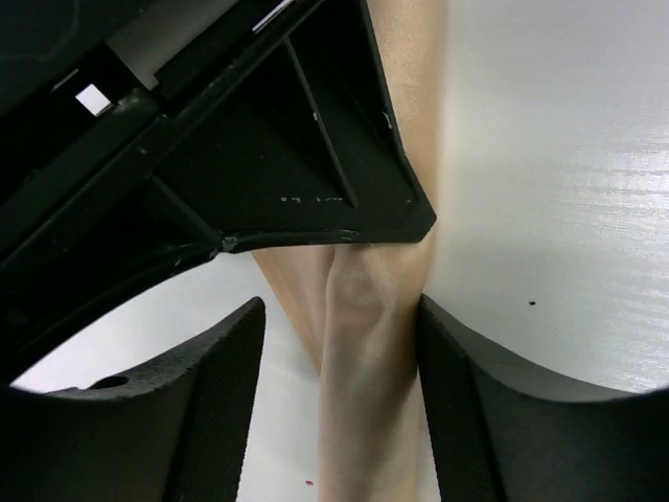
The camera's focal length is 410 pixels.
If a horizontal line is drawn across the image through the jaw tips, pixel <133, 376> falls below it.
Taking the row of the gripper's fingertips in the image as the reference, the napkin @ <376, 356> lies below it.
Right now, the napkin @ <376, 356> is 1.0 in from the gripper tips.
